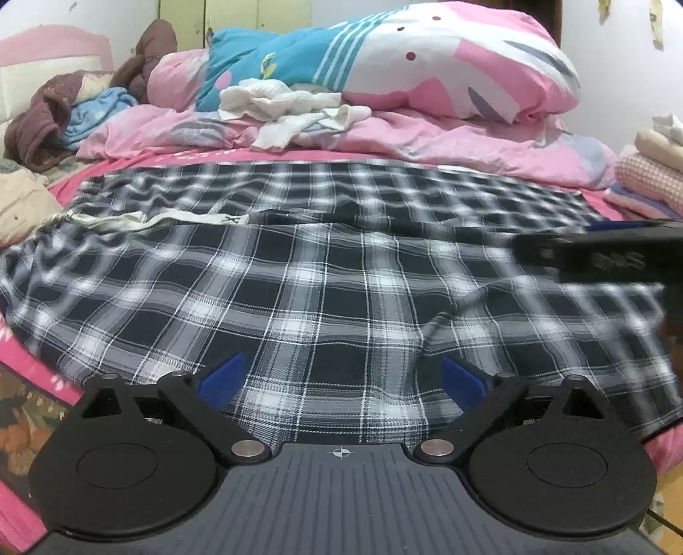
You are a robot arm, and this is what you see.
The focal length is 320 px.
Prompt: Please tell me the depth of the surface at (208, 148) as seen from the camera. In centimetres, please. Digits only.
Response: 61.5

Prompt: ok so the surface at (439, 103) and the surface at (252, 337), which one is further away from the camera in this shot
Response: surface at (439, 103)

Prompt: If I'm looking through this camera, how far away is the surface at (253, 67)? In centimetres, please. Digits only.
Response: 69.4

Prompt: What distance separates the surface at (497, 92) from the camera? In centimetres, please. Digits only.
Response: 57.6

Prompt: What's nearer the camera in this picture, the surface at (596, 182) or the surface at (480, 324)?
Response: surface at (480, 324)

